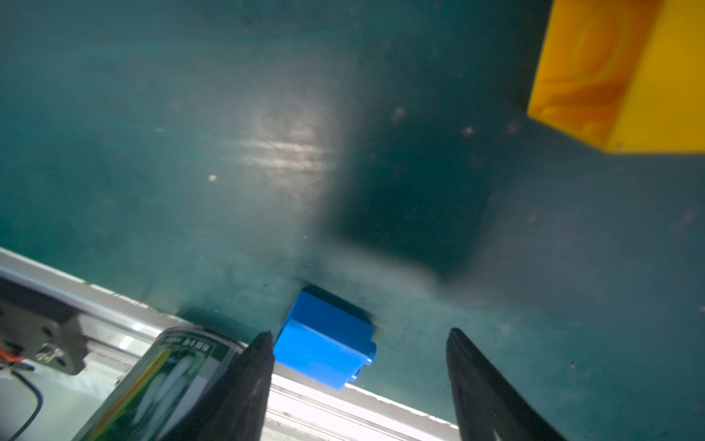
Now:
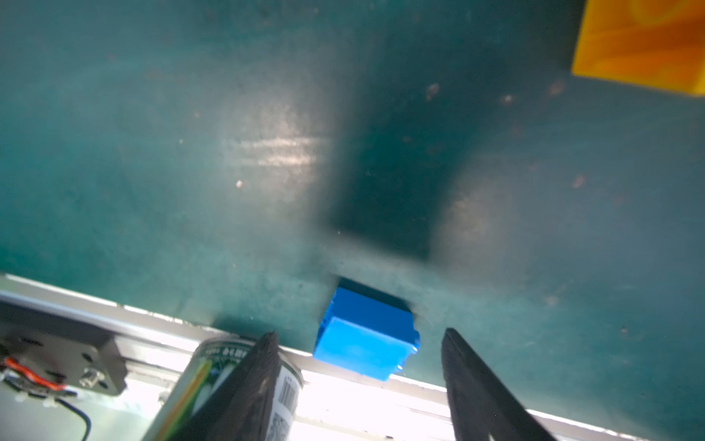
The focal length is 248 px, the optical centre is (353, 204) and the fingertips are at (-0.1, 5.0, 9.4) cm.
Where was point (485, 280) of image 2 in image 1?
[444, 301]
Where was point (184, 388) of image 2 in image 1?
[139, 374]
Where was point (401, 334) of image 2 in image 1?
[358, 344]
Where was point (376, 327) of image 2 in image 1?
[335, 335]
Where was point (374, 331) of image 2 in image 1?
[332, 339]
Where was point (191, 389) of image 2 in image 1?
[145, 375]
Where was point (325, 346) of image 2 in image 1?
[282, 347]
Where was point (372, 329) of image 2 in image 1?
[330, 336]
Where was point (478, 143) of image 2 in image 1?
[442, 169]
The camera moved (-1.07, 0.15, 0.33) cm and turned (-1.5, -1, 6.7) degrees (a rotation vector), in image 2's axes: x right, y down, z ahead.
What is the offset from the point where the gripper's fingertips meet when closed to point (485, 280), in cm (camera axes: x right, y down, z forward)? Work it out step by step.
Match in image 1: (444, 301)
Lens distortion: small
Without the rotation = (444, 301) rotated by (1.5, 1, -6.7) degrees = (458, 283)
Parallax in x = 458 - 485 = -27 px
Pixels from centre = 458 - 353 = 105 px
Depth = (focal length · move right - pixels from centre · move ahead) / parallax = (248 · (-1.07) - 105 · 0.33) / (-27) = (-265.36 - 34.65) / (-27) = -300.01 / (-27) = 11.1 cm
Right of the camera ≈ 5.9 cm
Down from the camera ≈ 3.2 cm
Offset = (right, down, depth) - fingertips = (5.9, 3.2, 11.1) - (-0.1, 5.0, 9.4) = (6.0, -1.8, 1.7) cm
Is that point where the fingertips would close? no
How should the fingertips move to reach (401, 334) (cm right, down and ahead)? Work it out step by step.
Match in image 1: (358, 344)
Lens distortion: small, but non-square pixels can throw off triangulation
Depth by eye ≈ 10.8 cm
Right of the camera ≈ 2.1 cm
Down from the camera ≈ 5.3 cm
Offset = (right, down, depth) - fingertips = (2.1, 5.3, 10.8) - (-0.1, 5.0, 9.4) = (2.2, 0.3, 1.4) cm
Is that point where the fingertips would close? maybe
